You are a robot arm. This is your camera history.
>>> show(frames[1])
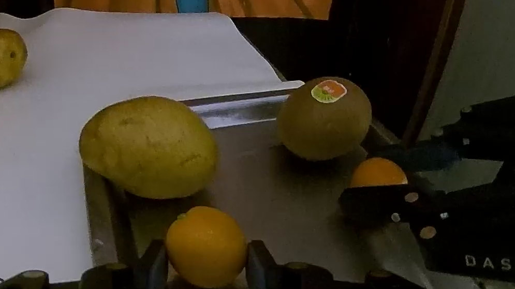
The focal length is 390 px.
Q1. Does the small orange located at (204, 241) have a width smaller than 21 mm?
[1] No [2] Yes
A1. 1

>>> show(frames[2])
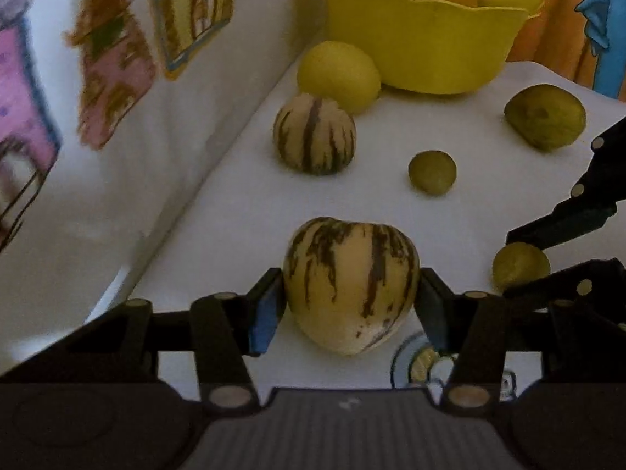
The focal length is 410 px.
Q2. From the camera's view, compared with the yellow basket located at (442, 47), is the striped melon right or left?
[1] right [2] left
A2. 2

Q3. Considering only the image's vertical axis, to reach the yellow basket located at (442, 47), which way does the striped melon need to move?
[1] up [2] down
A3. 1

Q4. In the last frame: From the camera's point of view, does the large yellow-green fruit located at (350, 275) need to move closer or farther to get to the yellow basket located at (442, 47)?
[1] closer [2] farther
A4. 2

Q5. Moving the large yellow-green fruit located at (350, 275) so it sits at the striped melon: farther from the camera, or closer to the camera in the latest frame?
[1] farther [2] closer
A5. 1

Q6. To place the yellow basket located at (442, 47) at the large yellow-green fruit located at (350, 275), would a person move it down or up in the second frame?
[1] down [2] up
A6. 1

